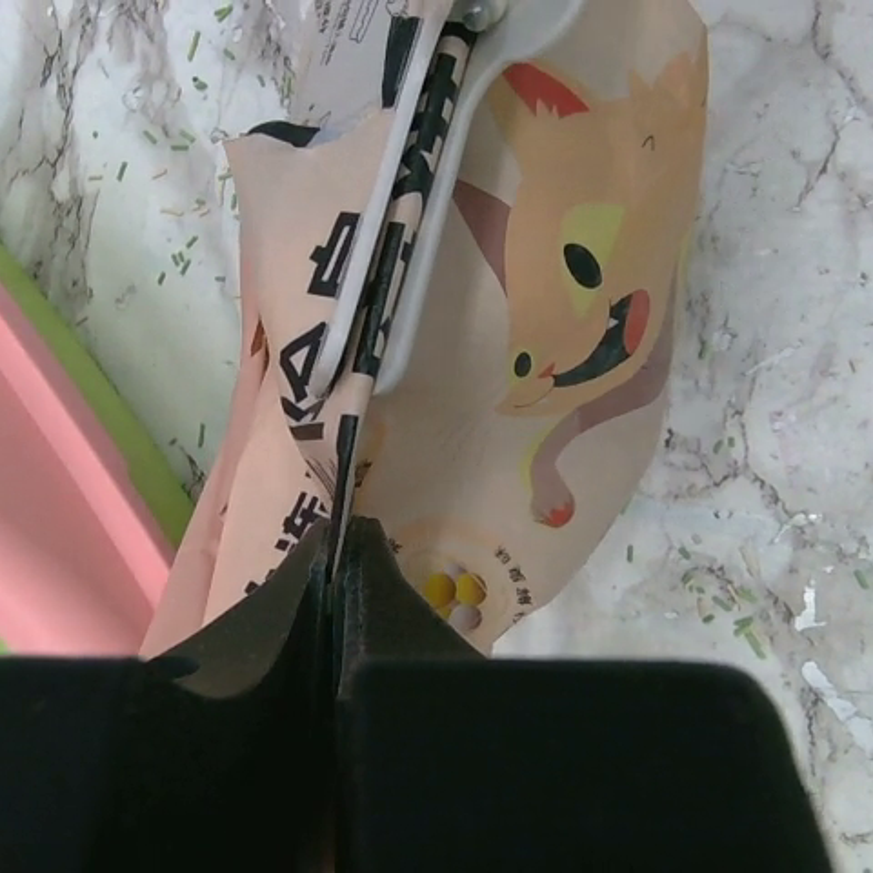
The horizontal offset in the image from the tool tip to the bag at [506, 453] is 3.7 cm right.
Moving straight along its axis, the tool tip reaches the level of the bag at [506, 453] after 2.1 cm.
